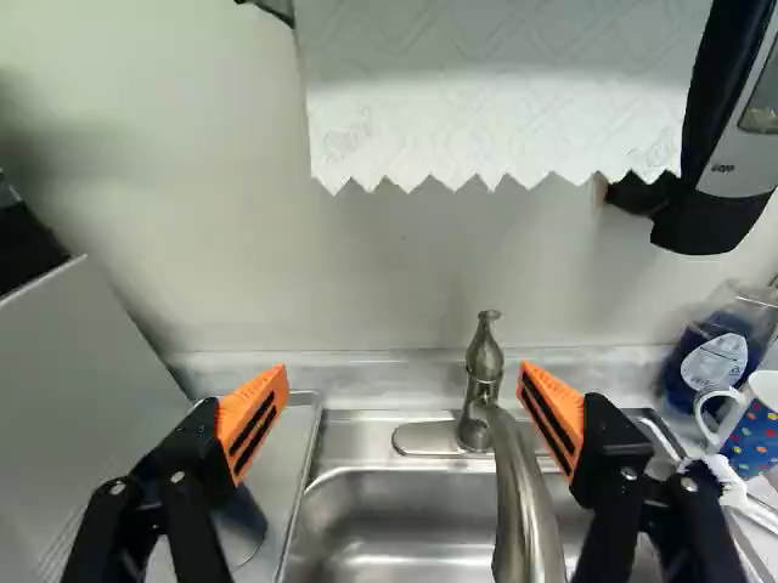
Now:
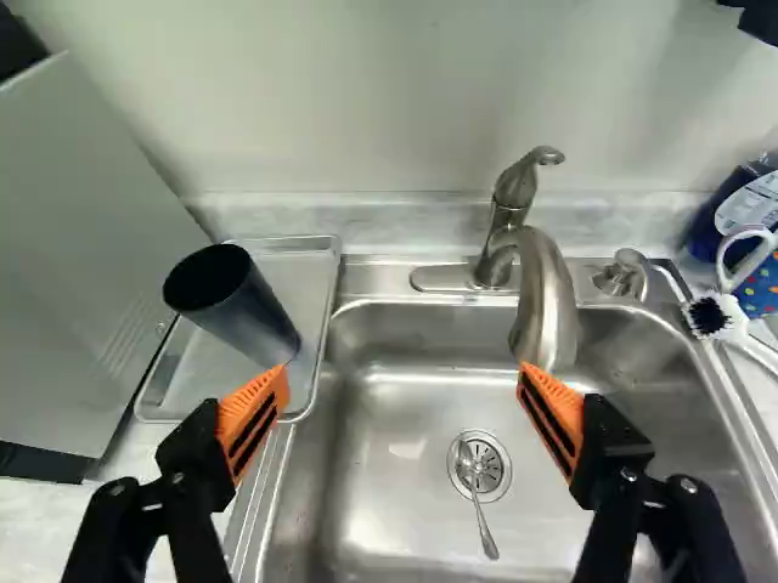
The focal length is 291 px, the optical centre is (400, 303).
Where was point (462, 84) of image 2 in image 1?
[430, 273]
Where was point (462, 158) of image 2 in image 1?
[436, 324]
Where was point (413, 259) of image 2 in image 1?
[396, 414]
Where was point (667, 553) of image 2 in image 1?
on the gripper
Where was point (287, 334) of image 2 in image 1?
[252, 523]
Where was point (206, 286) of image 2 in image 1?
hidden
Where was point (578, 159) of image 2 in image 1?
[540, 323]
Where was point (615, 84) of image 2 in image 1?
[559, 271]
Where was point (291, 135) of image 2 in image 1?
[281, 308]
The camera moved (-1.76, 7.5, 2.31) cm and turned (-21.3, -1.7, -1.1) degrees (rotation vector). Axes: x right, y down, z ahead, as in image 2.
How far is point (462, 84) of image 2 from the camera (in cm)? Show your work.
Match in image 1: (430, 273)
Lens distortion: small
Corrected for the turn = (430, 273) rotated by (21.3, 1.7, 1.1) degrees = (445, 154)
Shift in y = 154 - 84 = 70 px
Pixels from centre = 154 - 303 = -149 px
Depth = (focal length × move down - pixels from centre × move ahead) / shift = (291 × 7.5 - (-149) × 2.31) / 70 = (2182.5 - (-344.19)) / 70 = 2526.69 / 70 = 36.1 cm
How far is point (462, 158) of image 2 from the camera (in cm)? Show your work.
Match in image 1: (436, 324)
Lens distortion: small
Corrected for the turn = (436, 324) rotated by (21.3, 1.7, 1.1) degrees = (447, 214)
Shift in y = 214 - 158 = 56 px
Pixels from centre = 214 - 303 = -89 px
Depth = (focal length × move down - pixels from centre × move ahead) / shift = (291 × 7.5 - (-89) × 2.31) / 56 = (2182.5 - (-205.59)) / 56 = 2388.09 / 56 = 42.6 cm
